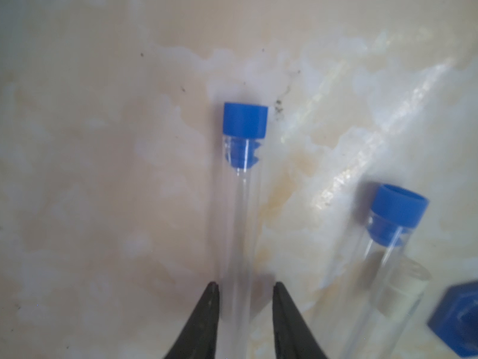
I can touch the blue lid located at x=249, y=129 with my fingertips by moving 3mm right, 71mm up and 9mm forward.
To aim the arm at the blue-capped test tube located at x=237, y=297, jog it 3mm left and 7mm down.
Along the camera's viewing axis, the blue-capped test tube located at x=237, y=297 is 100mm out.
